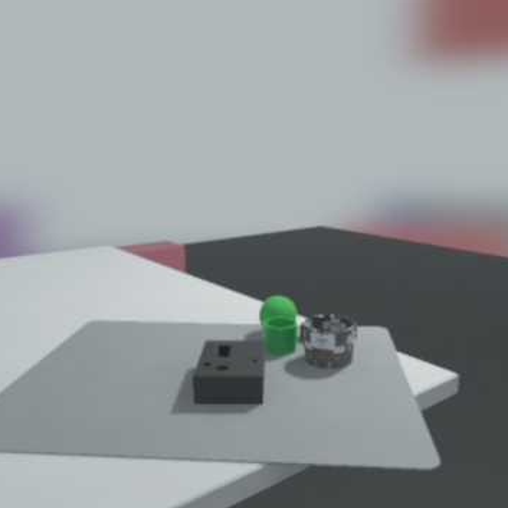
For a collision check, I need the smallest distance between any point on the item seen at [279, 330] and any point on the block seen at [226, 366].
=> Around 3.4 cm.
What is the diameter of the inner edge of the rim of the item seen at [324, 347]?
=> Around 6.8 cm.
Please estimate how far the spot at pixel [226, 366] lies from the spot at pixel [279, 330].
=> Around 13.4 cm.
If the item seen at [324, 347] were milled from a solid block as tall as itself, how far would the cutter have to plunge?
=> Around 5.0 cm.
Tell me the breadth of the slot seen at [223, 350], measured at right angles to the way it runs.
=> Around 1.7 cm.
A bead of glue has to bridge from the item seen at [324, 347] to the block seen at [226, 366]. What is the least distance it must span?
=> Around 5.5 cm.
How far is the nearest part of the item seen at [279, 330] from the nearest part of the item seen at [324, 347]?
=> Around 1.7 cm.
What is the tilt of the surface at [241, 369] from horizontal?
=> Around 1°.
